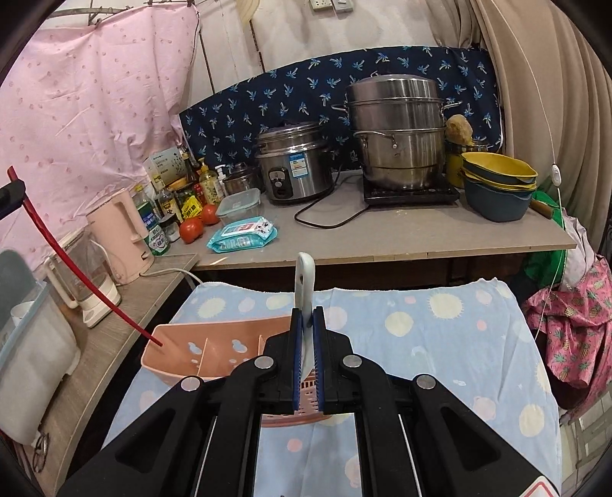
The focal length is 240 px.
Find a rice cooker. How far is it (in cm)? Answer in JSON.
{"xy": [294, 154], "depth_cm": 68.0}
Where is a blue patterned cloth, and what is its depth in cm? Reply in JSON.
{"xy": [222, 126], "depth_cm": 93.8}
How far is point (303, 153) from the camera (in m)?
0.685
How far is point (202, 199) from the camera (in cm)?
91.4
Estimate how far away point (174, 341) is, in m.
0.236
